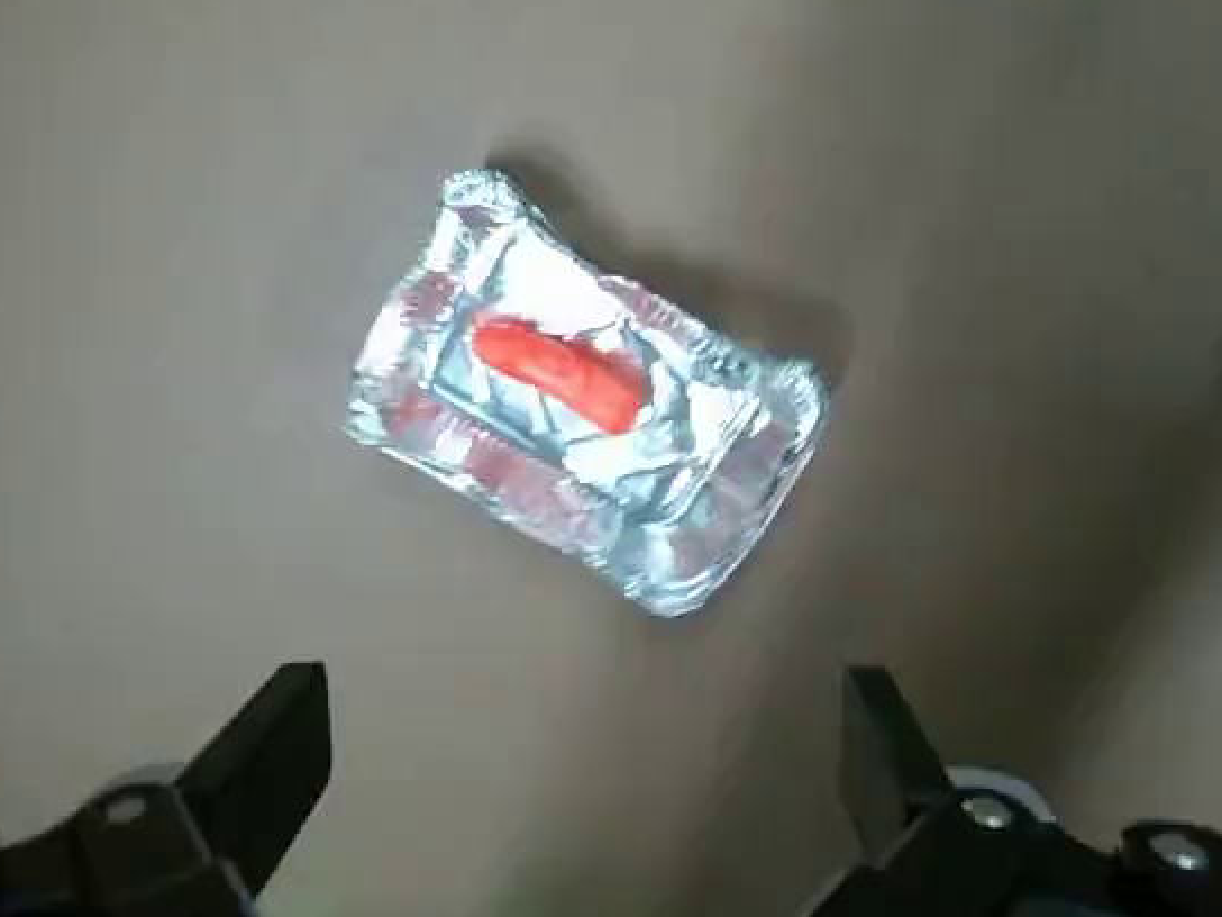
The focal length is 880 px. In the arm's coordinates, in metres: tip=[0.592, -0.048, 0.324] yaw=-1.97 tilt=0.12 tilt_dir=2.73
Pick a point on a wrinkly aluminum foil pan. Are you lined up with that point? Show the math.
Wrinkly aluminum foil pan: at (591, 419)
Spot straight below the gripper: (631, 349)
Gap right in the picture ≈ -0.022 m
Gap up in the picture ≈ -0.038 m
Picture right, in the arm's axes = (cos(yaw), sin(yaw)) = (cos(-1.97), sin(-1.97)) = (-0.389, -0.921)
Picture up, in the arm's axes = (-sin(yaw), cos(yaw)) = (0.921, -0.389)
Move = gap right · picture right + gap up · picture up = -0.022 · (-0.389, -0.921) + (-0.038) · (0.921, -0.389) = (-0.026, 0.035) m
Target = tip + move = (0.592, -0.048) + (-0.026, 0.035) = (0.566, -0.013) m
Distance to move = √((-0.026)² + 0.035²) = 0.044 m
Lined up (within 0.02 m)? 0.044 ≥ 0.02, so no
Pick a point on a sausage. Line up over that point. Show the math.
Sausage: at (560, 369)
Spot straight below the gripper: (631, 349)
Gap right in the picture ≈ -0.037 m
Gap up in the picture ≈ -0.010 m
Picture right, in the arm's axes = (cos(yaw), sin(yaw)) = (cos(-1.97), sin(-1.97)) = (-0.389, -0.921)
Picture up, in the arm's axes = (-sin(yaw), cos(yaw)) = (0.921, -0.389)
Move = gap right · picture right + gap up · picture up = -0.037 · (-0.389, -0.921) + (-0.010) · (0.921, -0.389) = (0.005, 0.038) m
Target = tip + move = (0.592, -0.048) + (0.005, 0.038) = (0.597, -0.010) m
Distance to move = √(0.005² + 0.038²) = 0.038 m
Lined up already (within 0.02 m)? 0.038 ≥ 0.02, so no
